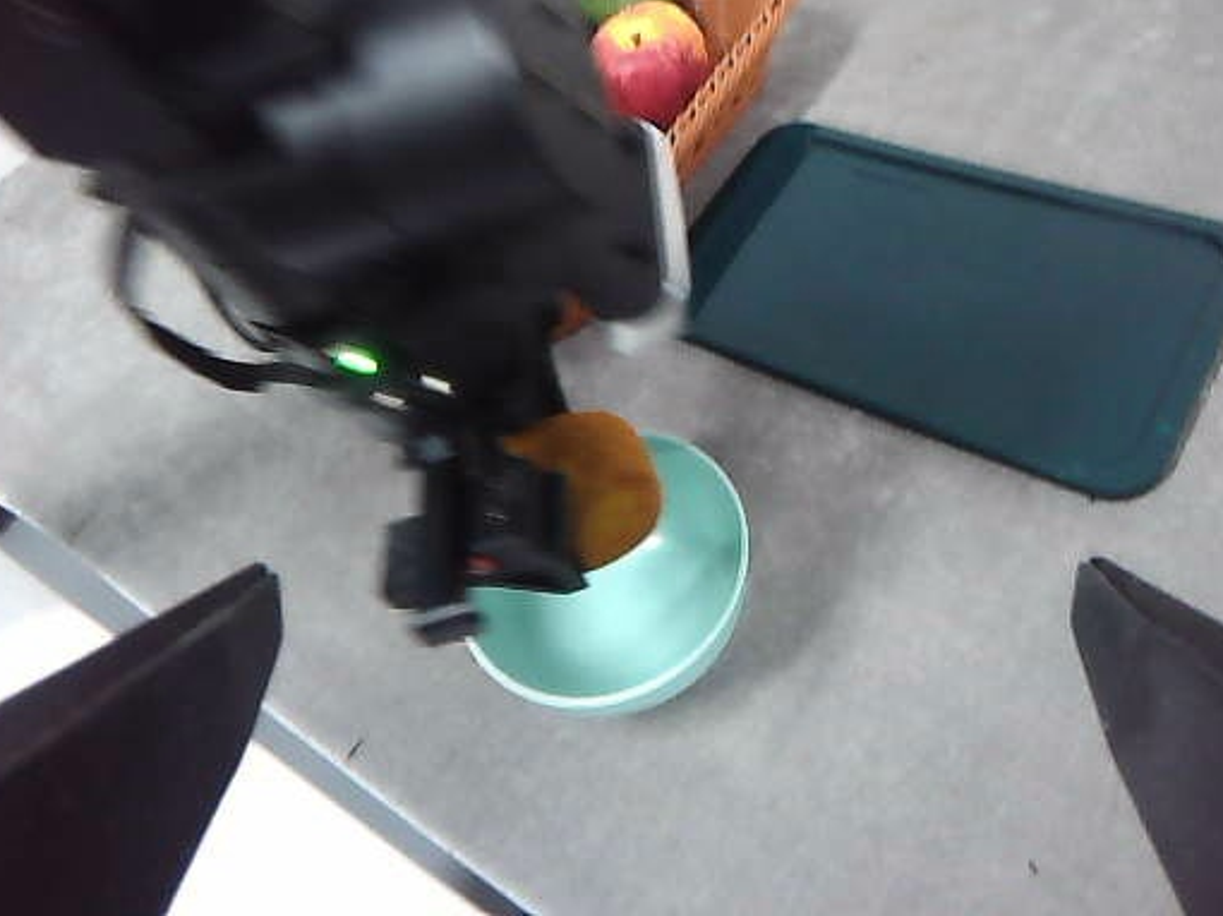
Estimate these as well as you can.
At full length, the dark teal tray near 1032,322 measures close to 26.9 centimeters.
The distance between the lens and the dark teal tray near 1032,322 is 51.3 centimeters.
